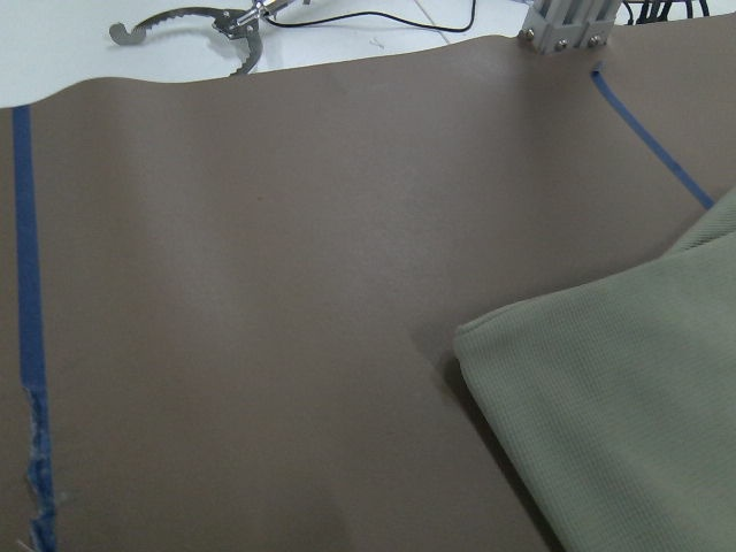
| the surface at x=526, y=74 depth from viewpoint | 41 cm. |
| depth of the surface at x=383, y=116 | 37 cm. |
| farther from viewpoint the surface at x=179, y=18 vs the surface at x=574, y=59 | The surface at x=179, y=18. |
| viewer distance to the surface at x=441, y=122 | 37 cm. |
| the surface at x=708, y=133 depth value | 39 cm. |
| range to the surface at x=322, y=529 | 21 cm. |
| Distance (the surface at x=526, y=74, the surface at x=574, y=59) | 5 cm. |
